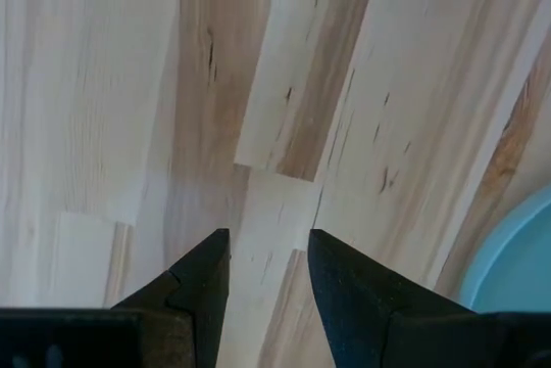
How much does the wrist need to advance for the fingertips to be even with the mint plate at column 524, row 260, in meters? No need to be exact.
0.06 m
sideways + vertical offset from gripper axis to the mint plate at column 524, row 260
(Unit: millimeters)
Right: 150 mm, down: 47 mm
